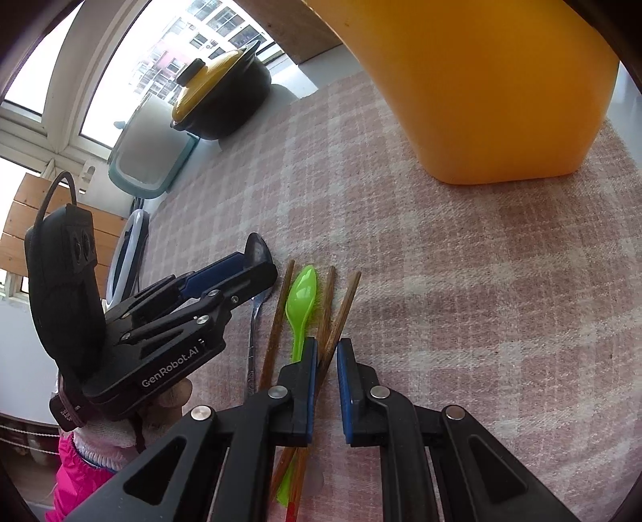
Prompt: Tell me how far it is between the surface at (249, 196) and the surface at (445, 379). Round it.
Response: 22 cm

Prompt: how far behind the surface at (194, 296), depth-wise, is the surface at (249, 196)? Round it.
Response: 6 cm

Prompt: Please report the distance between the lens and the surface at (217, 455). Round it.
Response: 6 cm

Prompt: Depth comparison between the surface at (179, 126) and the surface at (445, 379): which is farther?
Response: the surface at (179, 126)

Prompt: Give the depth of the surface at (446, 350) relative to the camera. Round it.
Response: 11 cm

Prompt: So is the surface at (395, 108) further from the camera than 4 cm, would you say?
Response: yes

